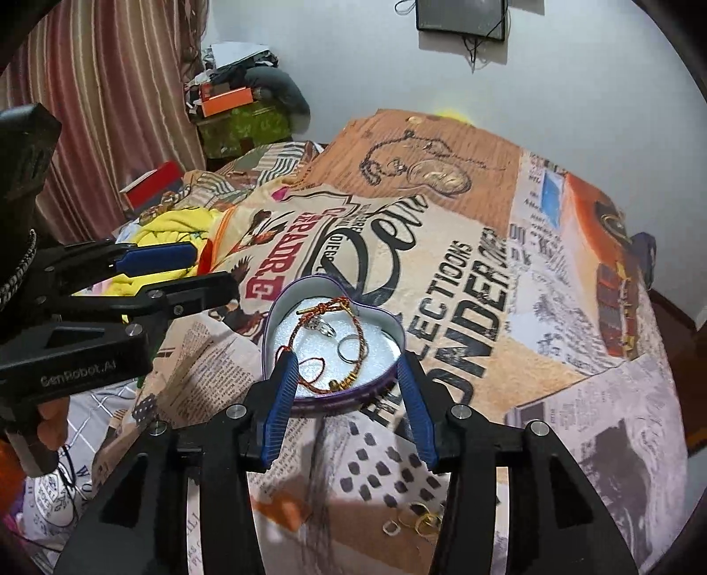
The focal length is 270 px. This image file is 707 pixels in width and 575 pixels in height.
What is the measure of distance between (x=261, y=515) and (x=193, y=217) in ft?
1.641

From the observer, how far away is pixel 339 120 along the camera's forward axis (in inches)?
54.39

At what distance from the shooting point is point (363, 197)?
1.500 ft

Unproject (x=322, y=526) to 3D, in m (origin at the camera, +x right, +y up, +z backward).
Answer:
(-0.014, -0.147, -0.125)

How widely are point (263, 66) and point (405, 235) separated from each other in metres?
1.564

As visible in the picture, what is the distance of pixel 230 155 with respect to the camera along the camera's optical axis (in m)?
1.371

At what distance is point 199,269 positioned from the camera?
0.424 meters

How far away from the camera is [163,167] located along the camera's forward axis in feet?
2.979

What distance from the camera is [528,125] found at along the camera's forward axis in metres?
0.858

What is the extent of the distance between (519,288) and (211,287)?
260 mm

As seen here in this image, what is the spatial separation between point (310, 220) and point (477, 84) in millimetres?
1201

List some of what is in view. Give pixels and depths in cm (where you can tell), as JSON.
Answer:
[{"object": "curtain", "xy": [111, 111]}, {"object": "purple heart-shaped tin", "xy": [283, 305], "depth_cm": 20.6}, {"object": "dark hair-like strand", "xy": [325, 487]}, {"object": "red-and-gold braided bracelet", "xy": [361, 340]}, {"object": "printed blanket", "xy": [508, 310], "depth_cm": 20.8}, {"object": "cluttered green box", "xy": [248, 124], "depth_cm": 124.3}]

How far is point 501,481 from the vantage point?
13.9cm

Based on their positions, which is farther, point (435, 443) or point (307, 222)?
point (307, 222)

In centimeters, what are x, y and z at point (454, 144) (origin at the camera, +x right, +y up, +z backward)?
(25.7, 34.6, -53.3)

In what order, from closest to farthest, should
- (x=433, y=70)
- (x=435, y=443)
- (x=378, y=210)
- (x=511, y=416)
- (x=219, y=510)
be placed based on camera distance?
(x=219, y=510) → (x=435, y=443) → (x=511, y=416) → (x=378, y=210) → (x=433, y=70)

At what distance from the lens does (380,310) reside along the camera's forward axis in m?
0.193
